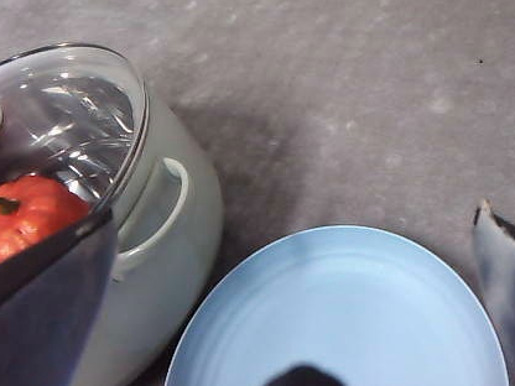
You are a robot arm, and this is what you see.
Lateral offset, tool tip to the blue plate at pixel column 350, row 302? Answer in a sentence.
Compared with the fingertips, the blue plate at pixel column 350, row 302 sits off to the side by 1.4 inches right.
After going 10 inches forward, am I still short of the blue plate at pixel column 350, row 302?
nope
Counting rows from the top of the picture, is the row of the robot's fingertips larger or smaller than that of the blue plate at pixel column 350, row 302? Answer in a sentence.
The row number is smaller for the robot's fingertips.
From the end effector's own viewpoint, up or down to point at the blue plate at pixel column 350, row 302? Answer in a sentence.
In image space, the end effector points at the blue plate at pixel column 350, row 302 after moving down.
